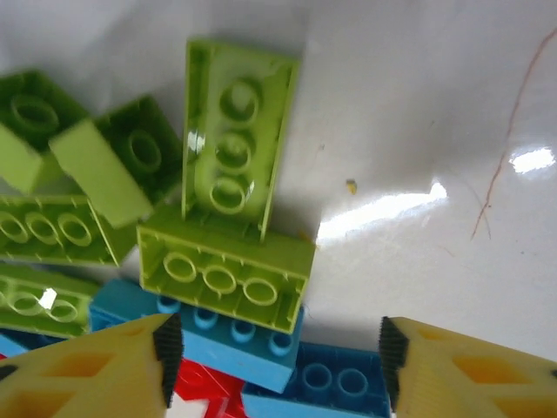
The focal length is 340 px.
Input: how far the light blue brick near (218, 334) from the lime brick near (222, 274)
In centimetres, please.
Output: 2.6 centimeters.
Input: depth of the lime brick near (222, 274)
In centimetres, please.
Output: 13.0 centimeters.
Input: Distance of the light blue brick near (218, 334) from the lens, in centimetres?
Output: 13.6 centimeters.
Input: Estimate depth: the spot at pixel (54, 356). In centimetres, please.
Output: 6.7 centimeters.
Input: Is the distance from the camera to the spot at pixel (375, 388) smaller than the distance from the camera to the spot at pixel (486, 71)? Write 1 for yes and 0 for no.
Output: 0
